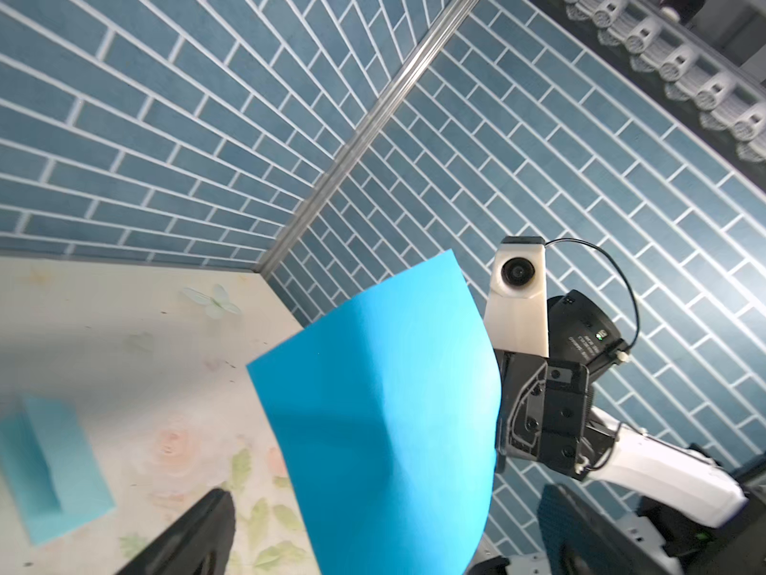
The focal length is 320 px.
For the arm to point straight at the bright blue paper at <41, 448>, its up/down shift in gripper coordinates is 0.162 metres down.
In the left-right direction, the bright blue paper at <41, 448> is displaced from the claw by 0.331 metres to the left.
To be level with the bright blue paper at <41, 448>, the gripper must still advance 0.156 metres.
